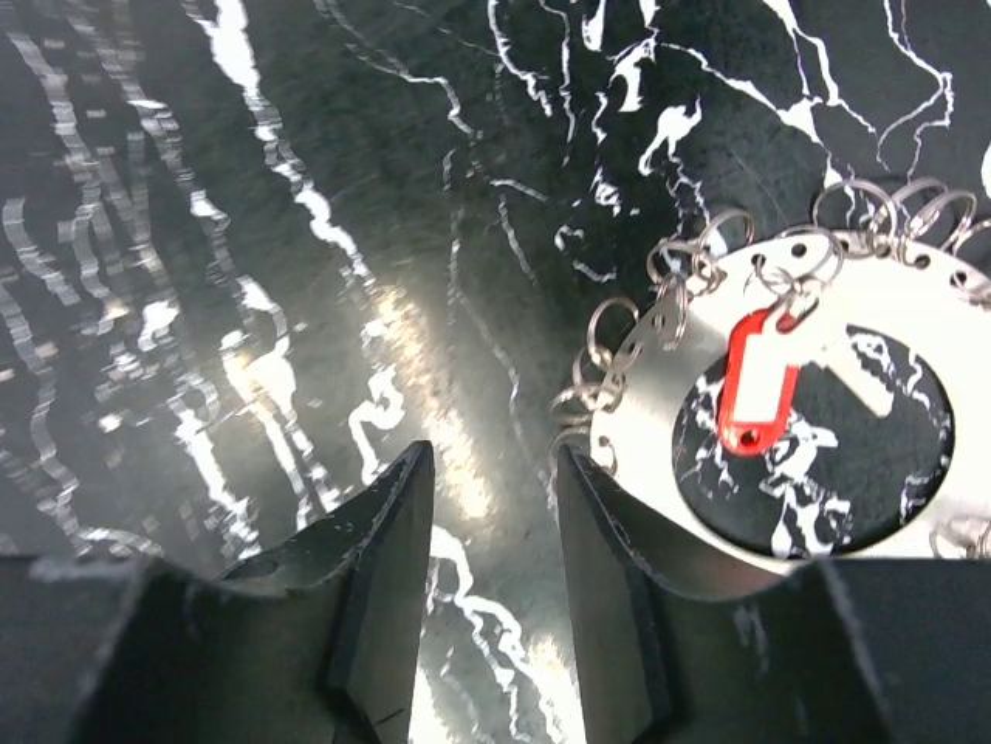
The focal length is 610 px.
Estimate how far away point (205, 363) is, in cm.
22.6
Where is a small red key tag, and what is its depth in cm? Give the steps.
Location: (762, 378)
Endpoints: (726, 377), (795, 388)
Size in the image = sqrt((795 - 726)**2 + (388 - 377)**2) = 70 px
Real size ~ 2.2 cm
Distance = focal length * real size / size in the image = 610 * 2.2 / 70 = 19.2 cm
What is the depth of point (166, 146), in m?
0.200
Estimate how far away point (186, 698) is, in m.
0.040
